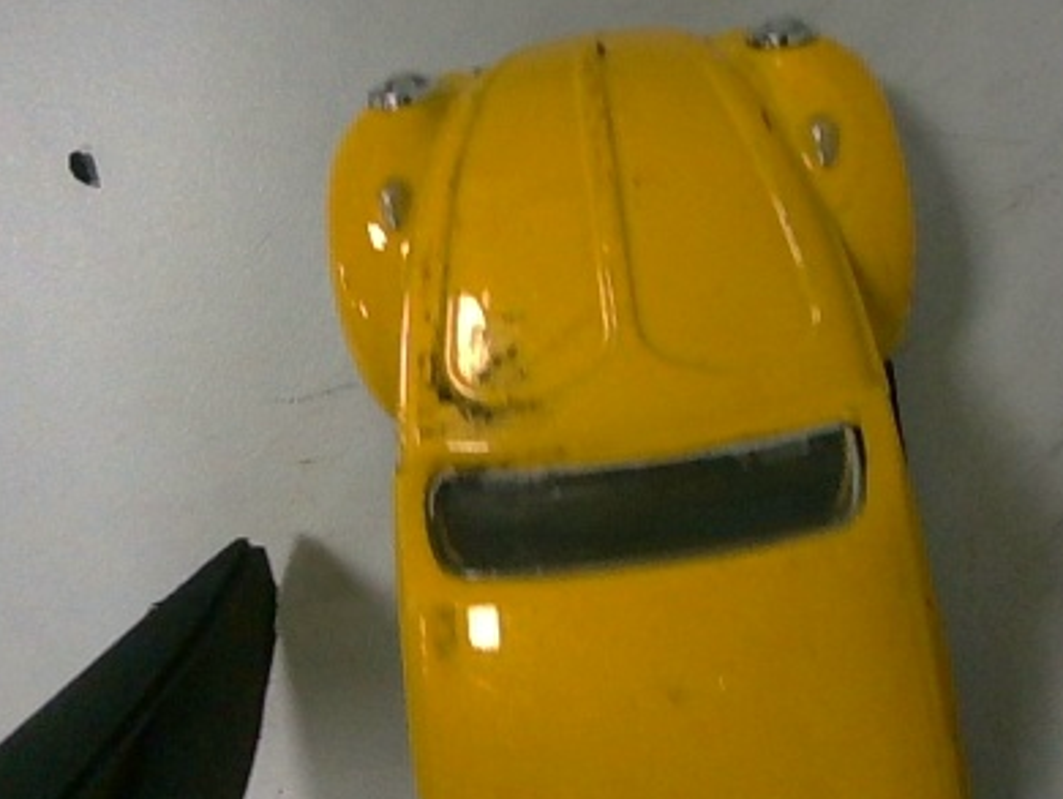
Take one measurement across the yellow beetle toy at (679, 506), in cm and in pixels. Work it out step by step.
Actual span ≈ 3.6 cm
Edge pixels: (396, 542), (904, 478)
Apparent span = √((904 - 396)² + (542 - 478)²) = 512 px
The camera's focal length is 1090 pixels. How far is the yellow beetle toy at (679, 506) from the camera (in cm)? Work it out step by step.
Distance = focal length · actual span / apparent span = 1090 · 3.6 / 512 = 7.7 cm
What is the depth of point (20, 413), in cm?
10.3
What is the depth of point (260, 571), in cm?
9.3
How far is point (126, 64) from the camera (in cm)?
10.3
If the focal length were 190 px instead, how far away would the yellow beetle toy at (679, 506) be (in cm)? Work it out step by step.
Distance = focal length · actual span / apparent span = 190 · 3.6 / 512 = 1.3 cm
